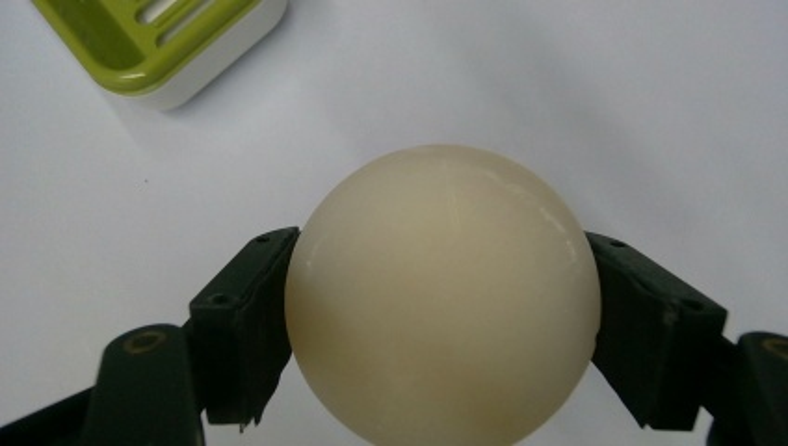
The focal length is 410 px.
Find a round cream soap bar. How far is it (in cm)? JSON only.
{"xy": [441, 301], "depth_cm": 7.4}
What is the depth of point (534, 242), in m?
0.075
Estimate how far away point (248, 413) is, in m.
0.069
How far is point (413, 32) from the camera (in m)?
0.193
